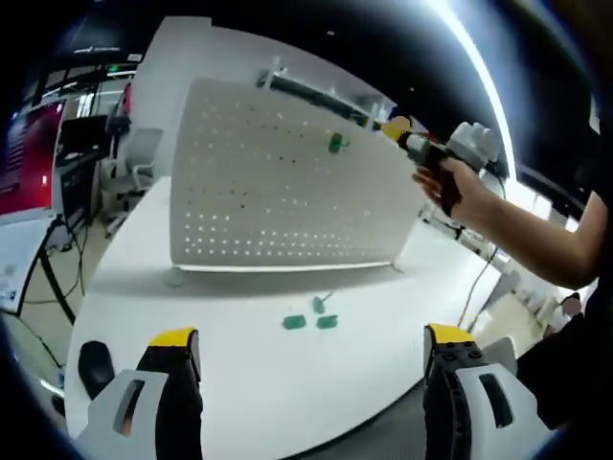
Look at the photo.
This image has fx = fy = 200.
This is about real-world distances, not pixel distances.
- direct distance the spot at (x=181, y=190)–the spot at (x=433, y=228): 82.1 in
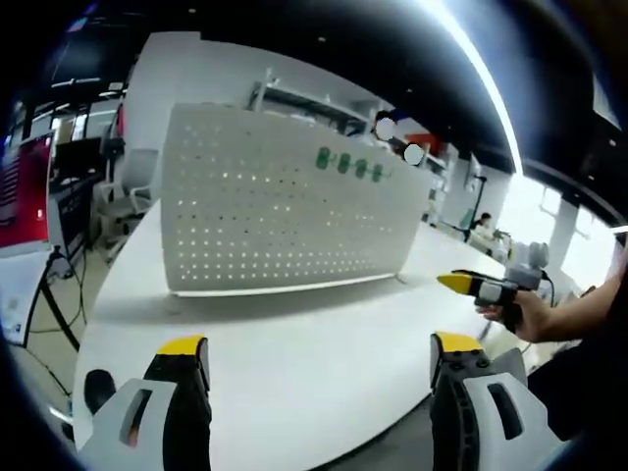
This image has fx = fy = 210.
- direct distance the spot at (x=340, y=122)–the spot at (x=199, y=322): 127.5 in
